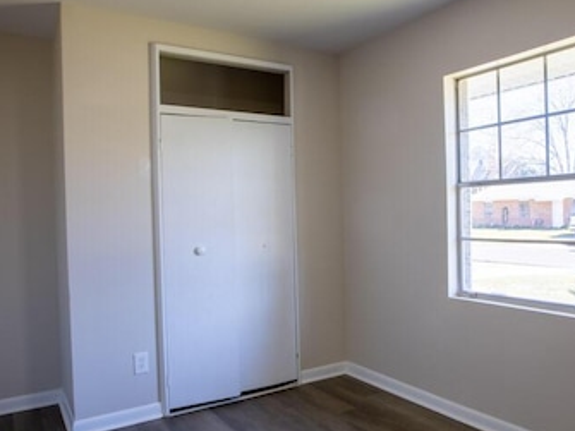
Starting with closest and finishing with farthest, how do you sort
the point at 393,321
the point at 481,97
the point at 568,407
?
the point at 568,407
the point at 481,97
the point at 393,321

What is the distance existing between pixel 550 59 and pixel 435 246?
1226 millimetres

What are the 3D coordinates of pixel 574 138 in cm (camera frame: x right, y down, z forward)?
(138, -37, 237)

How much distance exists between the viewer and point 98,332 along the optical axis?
125 inches

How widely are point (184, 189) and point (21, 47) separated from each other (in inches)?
57.1

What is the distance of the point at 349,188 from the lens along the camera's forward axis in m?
3.93

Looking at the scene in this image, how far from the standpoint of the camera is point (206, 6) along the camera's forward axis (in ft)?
10.2

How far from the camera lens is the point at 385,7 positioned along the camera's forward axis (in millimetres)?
3066

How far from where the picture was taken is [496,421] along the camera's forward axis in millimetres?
2718

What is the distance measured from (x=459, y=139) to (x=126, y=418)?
2610 mm

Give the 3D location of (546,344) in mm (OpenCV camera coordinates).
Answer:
(1286, 638, 2443)

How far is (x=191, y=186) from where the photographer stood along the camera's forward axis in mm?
3435

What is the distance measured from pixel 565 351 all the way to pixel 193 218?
2.30 metres

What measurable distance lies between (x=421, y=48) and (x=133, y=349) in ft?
8.42

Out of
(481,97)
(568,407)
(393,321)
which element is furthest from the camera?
(393,321)

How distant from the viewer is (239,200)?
3.62 m

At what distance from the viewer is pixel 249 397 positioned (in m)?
3.57

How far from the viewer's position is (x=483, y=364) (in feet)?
9.19

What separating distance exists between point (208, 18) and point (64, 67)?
35.0 inches

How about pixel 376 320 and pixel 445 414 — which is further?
pixel 376 320

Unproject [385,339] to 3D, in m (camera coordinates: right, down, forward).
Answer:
(0.70, 0.87, 3.58)

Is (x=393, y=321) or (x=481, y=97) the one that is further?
(x=393, y=321)
